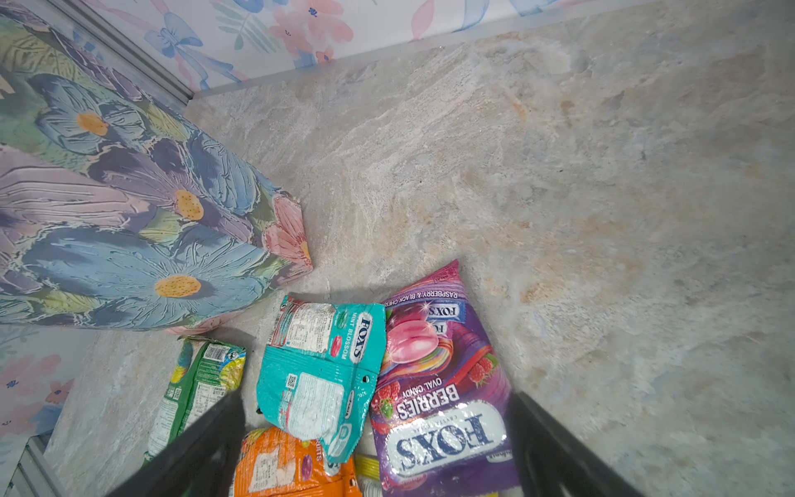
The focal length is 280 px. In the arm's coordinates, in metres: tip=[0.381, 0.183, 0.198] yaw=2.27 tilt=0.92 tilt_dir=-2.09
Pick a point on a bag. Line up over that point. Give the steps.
Bag: pixel (443, 392)
Going straight down, the gripper lands at: (452, 382)
Gap right in the image ≈ -0.007 m
Gap up in the image ≈ -0.007 m
Image right, in the arm's axes = (cos(yaw), sin(yaw)) = (cos(2.27), sin(2.27)) = (-0.644, 0.765)
Image up, in the arm's axes = (-sin(yaw), cos(yaw)) = (-0.765, -0.644)
Move = gap right × image right + gap up × image up = -0.007 × (-0.644, 0.765) + (-0.007) × (-0.765, -0.644) = (0.010, -0.001) m
Goal = tip + move = (0.381, 0.183) + (0.010, -0.001) = (0.391, 0.182) m
Distance to move = √(0.010² + (-0.001)²) = 0.010 m
Lined up already (within 0.02 m)? 0.010 < 0.02, so yes
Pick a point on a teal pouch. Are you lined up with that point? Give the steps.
Teal pouch: pixel (327, 344)
Going straight down, the gripper lands at: (452, 382)
Gap right in the image ≈ -0.114 m
Gap up in the image ≈ 0.031 m
Image right, in the arm's axes = (cos(yaw), sin(yaw)) = (cos(2.27), sin(2.27)) = (-0.644, 0.765)
Image up, in the arm's axes = (-sin(yaw), cos(yaw)) = (-0.765, -0.644)
Move = gap right × image right + gap up × image up = -0.114 × (-0.644, 0.765) + 0.031 × (-0.765, -0.644) = (0.050, -0.107) m
Goal = tip + move = (0.381, 0.183) + (0.050, -0.107) = (0.431, 0.076) m
Distance to move = √(0.050² + (-0.107)²) = 0.118 m
Lined up (within 0.02 m)? 0.118 ≥ 0.02, so no
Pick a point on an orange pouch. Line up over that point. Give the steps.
Orange pouch: pixel (283, 466)
Going straight down, the gripper lands at: (452, 382)
Gap right in the image ≈ -0.168 m
Gap up in the image ≈ -0.072 m
Image right, in the arm's axes = (cos(yaw), sin(yaw)) = (cos(2.27), sin(2.27)) = (-0.644, 0.765)
Image up, in the arm's axes = (-sin(yaw), cos(yaw)) = (-0.765, -0.644)
Move = gap right × image right + gap up × image up = -0.168 × (-0.644, 0.765) + (-0.072) × (-0.765, -0.644) = (0.163, -0.082) m
Goal = tip + move = (0.381, 0.183) + (0.163, -0.082) = (0.544, 0.101) m
Distance to move = √(0.163² + (-0.082)²) = 0.182 m
Lined up already (within 0.02 m)? 0.182 ≥ 0.02, so no
